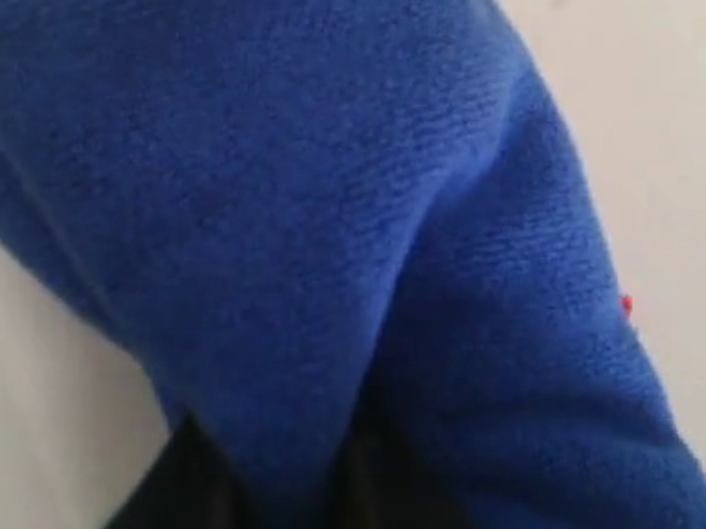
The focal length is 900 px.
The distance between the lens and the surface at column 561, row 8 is 0.16 metres.
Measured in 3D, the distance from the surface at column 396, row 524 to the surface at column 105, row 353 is 0.08 metres.
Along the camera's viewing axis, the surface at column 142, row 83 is 0.09 metres out.
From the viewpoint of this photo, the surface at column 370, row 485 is 0.08 metres away.
